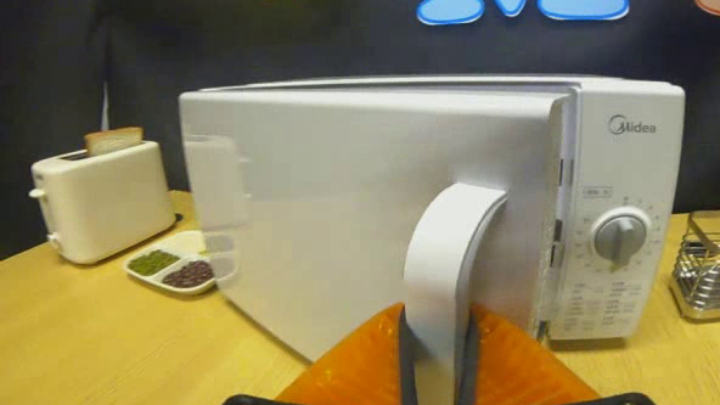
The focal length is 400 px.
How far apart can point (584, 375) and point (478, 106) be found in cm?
27.2

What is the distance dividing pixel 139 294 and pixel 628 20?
2.549ft

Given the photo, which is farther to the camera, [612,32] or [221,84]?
[221,84]

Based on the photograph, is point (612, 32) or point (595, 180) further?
point (612, 32)

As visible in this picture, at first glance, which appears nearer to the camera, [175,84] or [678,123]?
[678,123]

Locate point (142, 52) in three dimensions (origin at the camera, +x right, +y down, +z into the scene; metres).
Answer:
(-0.535, -0.369, 0.781)

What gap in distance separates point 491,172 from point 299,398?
9.1 centimetres

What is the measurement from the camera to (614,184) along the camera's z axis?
213mm

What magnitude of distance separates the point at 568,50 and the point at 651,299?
1.342ft

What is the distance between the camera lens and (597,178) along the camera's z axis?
216 mm

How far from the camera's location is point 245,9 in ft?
2.179

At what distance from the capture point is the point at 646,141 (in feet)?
0.640

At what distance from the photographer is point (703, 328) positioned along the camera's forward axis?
0.820ft

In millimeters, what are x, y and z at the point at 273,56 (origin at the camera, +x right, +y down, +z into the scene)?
(-170, -297, 675)

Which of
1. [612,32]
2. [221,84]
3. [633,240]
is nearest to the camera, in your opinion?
[633,240]

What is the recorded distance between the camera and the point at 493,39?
1.691ft

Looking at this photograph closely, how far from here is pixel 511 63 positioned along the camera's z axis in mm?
518

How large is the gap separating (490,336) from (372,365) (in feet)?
0.120

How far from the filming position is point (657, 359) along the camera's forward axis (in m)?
0.240

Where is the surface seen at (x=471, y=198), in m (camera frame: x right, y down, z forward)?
(0.033, -0.001, 0.116)

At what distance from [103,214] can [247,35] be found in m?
0.453

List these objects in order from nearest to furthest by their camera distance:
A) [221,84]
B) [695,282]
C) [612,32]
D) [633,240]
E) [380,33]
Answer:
[633,240]
[695,282]
[612,32]
[380,33]
[221,84]

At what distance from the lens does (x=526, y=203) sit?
0.365 feet
